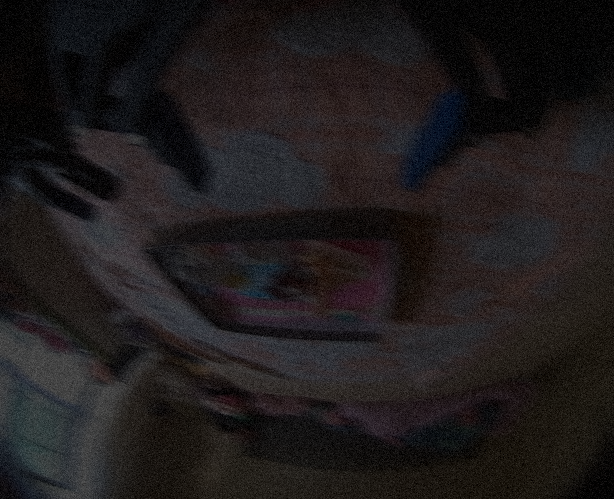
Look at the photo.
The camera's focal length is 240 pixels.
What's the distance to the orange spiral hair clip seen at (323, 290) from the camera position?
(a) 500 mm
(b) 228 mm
(b) 228 mm
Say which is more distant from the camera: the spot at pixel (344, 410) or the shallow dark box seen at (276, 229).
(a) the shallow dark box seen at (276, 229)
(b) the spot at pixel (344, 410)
(b) the spot at pixel (344, 410)
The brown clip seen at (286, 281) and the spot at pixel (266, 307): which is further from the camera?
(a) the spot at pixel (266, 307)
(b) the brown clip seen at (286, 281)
(a) the spot at pixel (266, 307)
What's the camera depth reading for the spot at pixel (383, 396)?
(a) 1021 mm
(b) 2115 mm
(a) 1021 mm
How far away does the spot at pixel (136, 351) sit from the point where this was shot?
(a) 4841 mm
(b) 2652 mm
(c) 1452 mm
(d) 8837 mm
(c) 1452 mm
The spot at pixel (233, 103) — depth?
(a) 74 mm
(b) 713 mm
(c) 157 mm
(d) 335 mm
(c) 157 mm
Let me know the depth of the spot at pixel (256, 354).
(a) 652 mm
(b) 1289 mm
(a) 652 mm
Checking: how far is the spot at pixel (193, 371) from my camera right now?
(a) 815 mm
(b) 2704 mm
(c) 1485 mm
(c) 1485 mm
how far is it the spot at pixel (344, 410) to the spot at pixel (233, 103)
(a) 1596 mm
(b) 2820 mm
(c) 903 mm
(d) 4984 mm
(a) 1596 mm
